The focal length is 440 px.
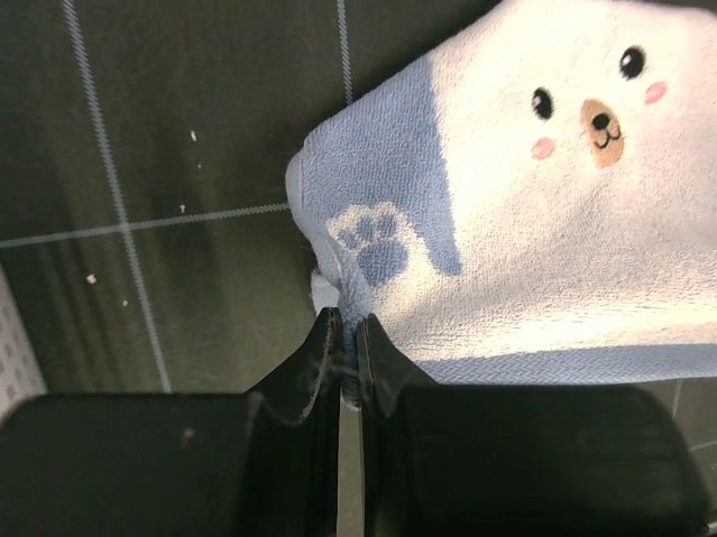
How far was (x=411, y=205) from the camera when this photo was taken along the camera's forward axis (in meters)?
0.167

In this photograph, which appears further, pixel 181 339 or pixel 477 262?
pixel 181 339

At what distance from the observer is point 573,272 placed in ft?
0.593

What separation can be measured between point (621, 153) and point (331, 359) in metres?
0.161

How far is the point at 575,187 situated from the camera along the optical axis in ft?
0.607

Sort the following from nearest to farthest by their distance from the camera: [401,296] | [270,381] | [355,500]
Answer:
[270,381] → [401,296] → [355,500]

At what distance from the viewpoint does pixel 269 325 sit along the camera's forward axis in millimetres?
218

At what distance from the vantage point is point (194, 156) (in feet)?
0.618

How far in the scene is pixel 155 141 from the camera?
0.183 meters

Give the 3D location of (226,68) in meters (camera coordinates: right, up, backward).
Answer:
(-0.055, 0.083, -0.182)

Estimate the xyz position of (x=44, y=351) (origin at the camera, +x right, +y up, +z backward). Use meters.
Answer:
(-0.141, -0.037, -0.196)

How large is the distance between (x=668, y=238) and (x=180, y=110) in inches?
8.56

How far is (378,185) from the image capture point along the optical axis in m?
0.164

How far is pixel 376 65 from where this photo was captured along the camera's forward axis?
0.640 feet

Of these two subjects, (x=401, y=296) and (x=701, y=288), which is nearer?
(x=401, y=296)

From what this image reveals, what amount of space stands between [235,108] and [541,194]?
134 mm

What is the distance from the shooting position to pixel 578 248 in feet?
0.606

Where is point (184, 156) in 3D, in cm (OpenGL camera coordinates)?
(-7.4, 4.8, -18.7)

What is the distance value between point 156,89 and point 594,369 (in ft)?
0.694

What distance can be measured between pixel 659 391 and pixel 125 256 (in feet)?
1.103

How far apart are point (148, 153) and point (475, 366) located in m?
0.158

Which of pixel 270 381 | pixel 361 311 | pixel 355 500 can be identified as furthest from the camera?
pixel 355 500
